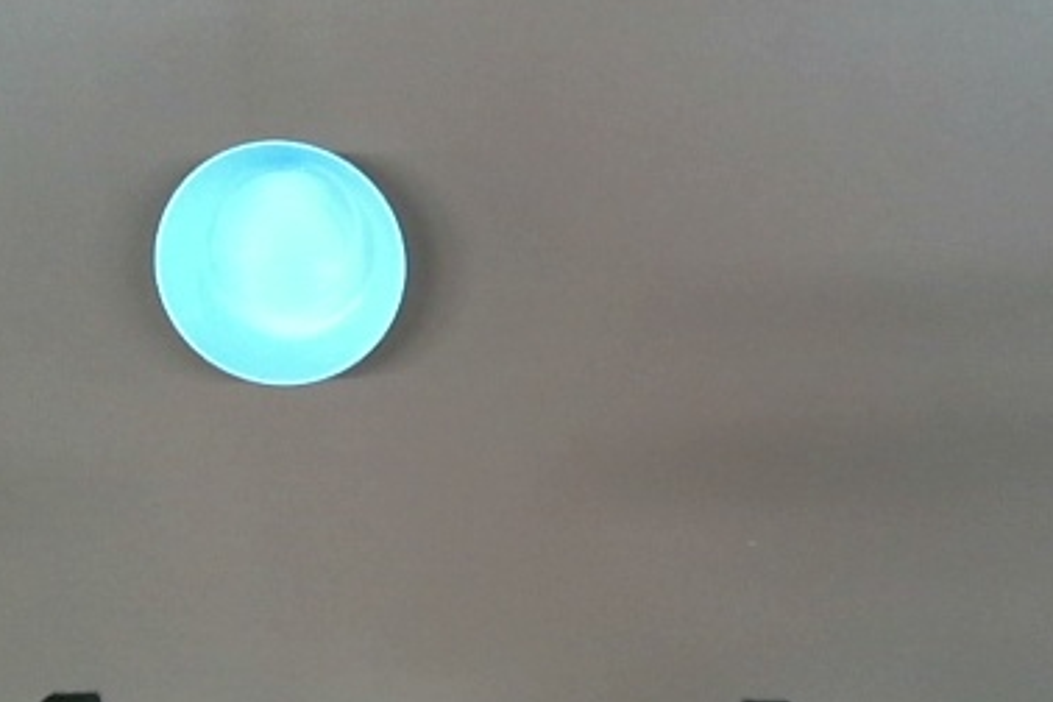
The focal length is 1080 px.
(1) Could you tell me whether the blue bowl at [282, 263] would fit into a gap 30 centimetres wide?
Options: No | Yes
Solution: Yes
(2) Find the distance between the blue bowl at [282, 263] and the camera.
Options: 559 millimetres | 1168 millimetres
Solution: 559 millimetres
